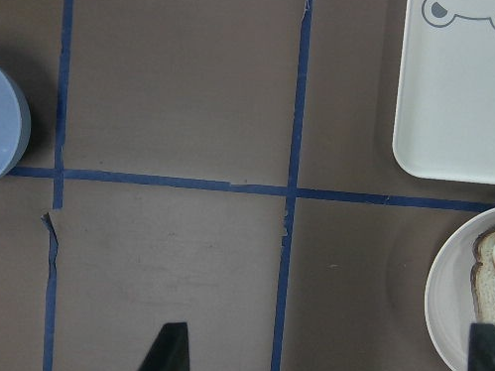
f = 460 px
Looking down the gripper's axis, the fingertips are behind the plate at <450, 316> by 12.2 in.
Compared with the fingertips, the plate at <450, 316> sits off to the side by 6.1 in right.
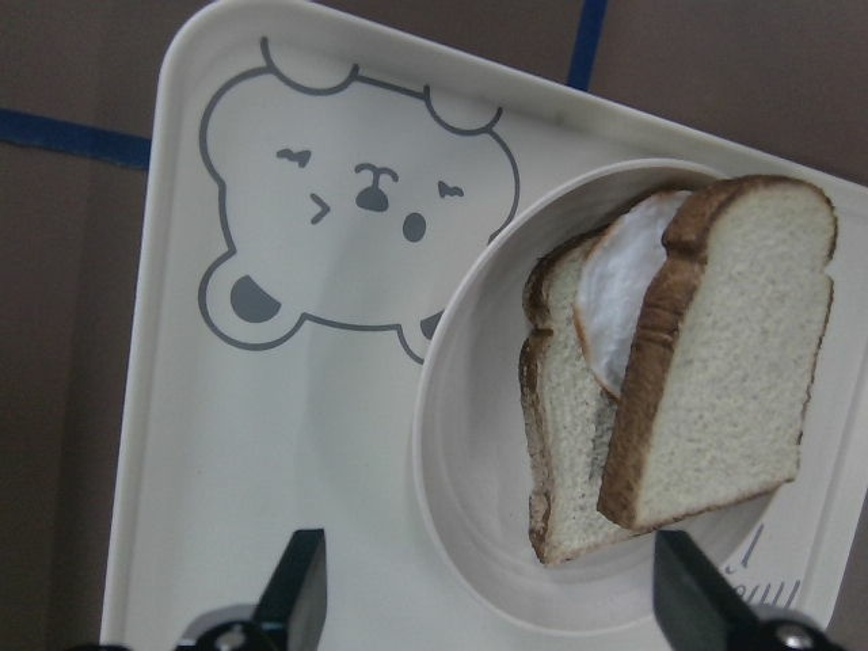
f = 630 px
Looking down the gripper's axis, the fingertips are behind the plate at <471, 464> by 3.9 in.
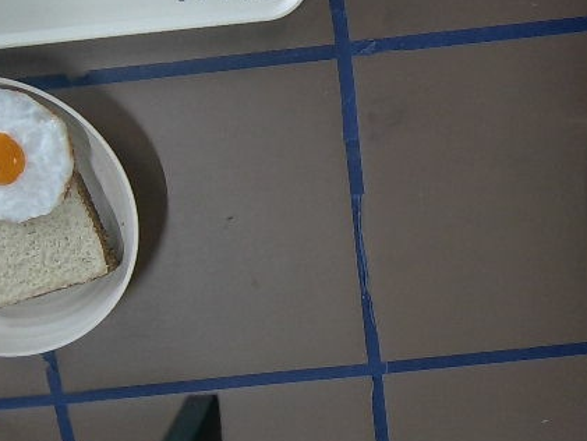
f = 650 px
Looking down the gripper's axis, the fingertips are behind the plate at <42, 324> by 12.0 in.
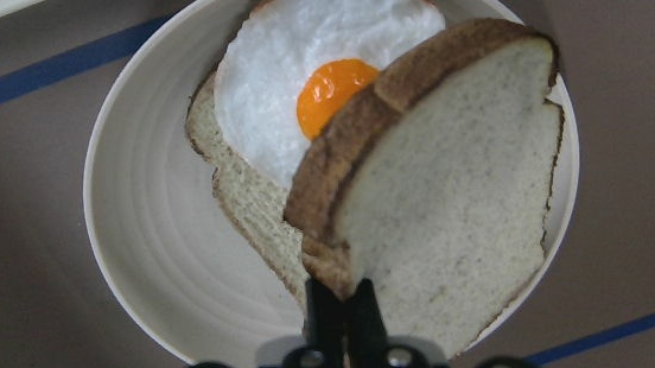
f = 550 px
Looking down the gripper's axis, the fingertips are behind the plate at <178, 267> by 3.3 in.
